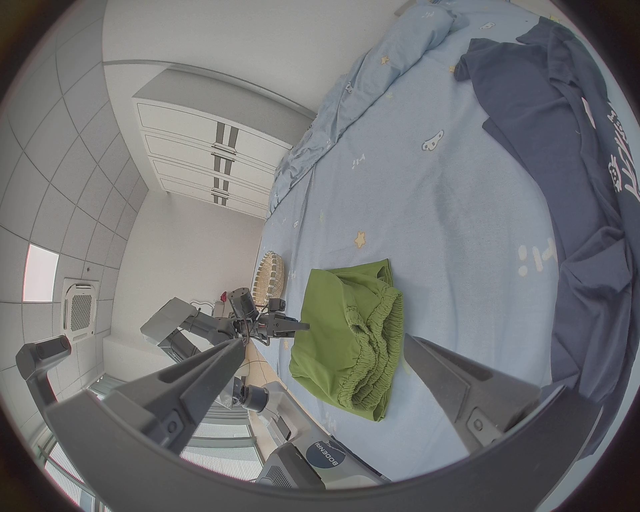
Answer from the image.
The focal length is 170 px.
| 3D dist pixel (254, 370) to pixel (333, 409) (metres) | 3.18 |
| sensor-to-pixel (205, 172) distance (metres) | 1.61 |
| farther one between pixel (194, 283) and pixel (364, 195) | pixel (194, 283) |
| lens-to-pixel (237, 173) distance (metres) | 1.63 |
